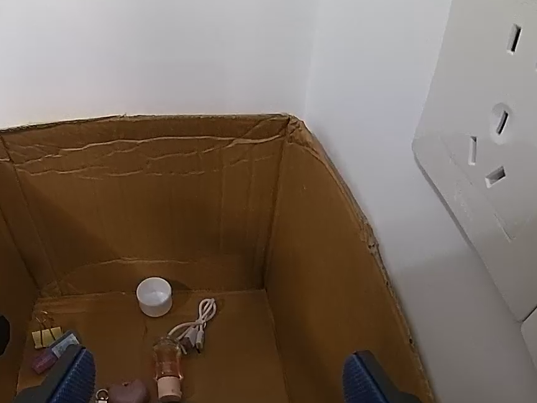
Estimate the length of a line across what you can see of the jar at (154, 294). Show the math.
Physical size ≈ 4.2 cm
Edge pixels: (154, 277), (154, 317)
Size in pixels = 317 - 277 = 40 px
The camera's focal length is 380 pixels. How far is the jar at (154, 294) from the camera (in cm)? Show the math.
Depth = focal length · physical size / size in pixels = 380 · 4.2 / 40 = 39.9 cm
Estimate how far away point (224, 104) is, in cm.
29.8
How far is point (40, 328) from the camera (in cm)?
37.8
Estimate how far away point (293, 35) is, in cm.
25.5
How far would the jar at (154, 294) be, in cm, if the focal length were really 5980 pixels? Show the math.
Depth = focal length · physical size / size in pixels = 5980 · 4.2 / 40 = 627.9 cm
